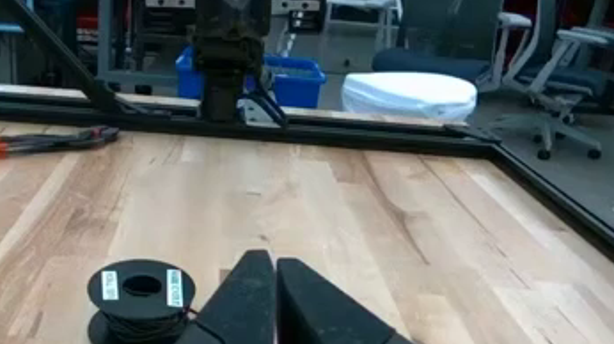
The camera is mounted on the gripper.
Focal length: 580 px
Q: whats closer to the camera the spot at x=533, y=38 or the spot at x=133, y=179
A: the spot at x=133, y=179
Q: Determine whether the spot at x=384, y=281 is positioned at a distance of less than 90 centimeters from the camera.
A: yes
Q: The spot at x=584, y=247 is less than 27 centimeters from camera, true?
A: no
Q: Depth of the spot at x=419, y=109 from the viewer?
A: around 183.6 centimeters
